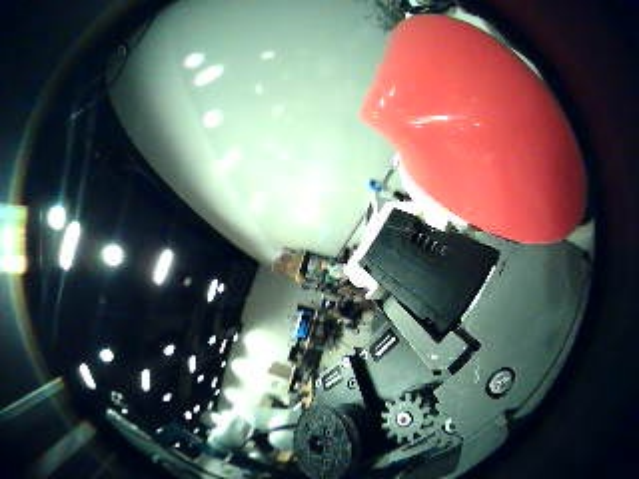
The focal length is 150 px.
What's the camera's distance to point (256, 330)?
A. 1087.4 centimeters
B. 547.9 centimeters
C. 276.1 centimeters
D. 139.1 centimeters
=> B
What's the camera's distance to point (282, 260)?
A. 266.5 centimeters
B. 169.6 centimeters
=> A
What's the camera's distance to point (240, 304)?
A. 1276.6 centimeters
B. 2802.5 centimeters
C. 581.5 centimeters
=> C
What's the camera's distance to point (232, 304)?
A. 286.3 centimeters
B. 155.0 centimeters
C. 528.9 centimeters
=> C
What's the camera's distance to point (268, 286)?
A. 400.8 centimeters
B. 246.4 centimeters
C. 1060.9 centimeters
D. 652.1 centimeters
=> D
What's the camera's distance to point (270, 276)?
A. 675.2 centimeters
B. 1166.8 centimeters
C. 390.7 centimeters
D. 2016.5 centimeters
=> A
